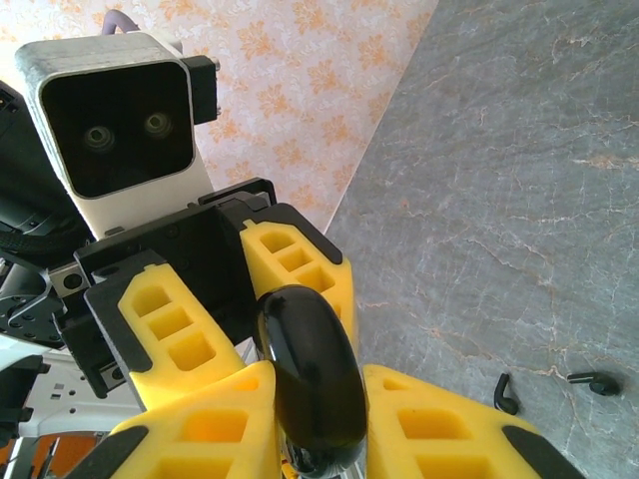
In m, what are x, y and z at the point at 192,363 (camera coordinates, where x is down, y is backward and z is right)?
(0.035, -0.107, -0.036)

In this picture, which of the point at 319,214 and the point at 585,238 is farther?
the point at 319,214

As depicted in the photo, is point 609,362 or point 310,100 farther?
point 310,100

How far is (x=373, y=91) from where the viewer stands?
27.38 inches

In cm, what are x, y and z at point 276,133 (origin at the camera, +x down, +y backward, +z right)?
(-18.0, -68.2, -8.3)

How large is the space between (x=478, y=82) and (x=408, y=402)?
46.2 centimetres

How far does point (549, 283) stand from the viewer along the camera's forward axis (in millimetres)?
307

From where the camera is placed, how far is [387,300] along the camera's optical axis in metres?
0.482

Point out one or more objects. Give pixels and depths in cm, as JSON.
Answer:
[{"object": "black earbuds", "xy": [501, 393], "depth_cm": 30.6}]

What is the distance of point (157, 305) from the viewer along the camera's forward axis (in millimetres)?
121

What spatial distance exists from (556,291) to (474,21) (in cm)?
36.9

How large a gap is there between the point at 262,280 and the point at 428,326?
311 mm

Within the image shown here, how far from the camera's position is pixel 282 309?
0.092 metres

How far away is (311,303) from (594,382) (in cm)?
24.9

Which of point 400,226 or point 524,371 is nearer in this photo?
point 524,371

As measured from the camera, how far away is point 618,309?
260mm

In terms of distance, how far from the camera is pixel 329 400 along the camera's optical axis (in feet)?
0.261

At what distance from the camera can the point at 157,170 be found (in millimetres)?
135
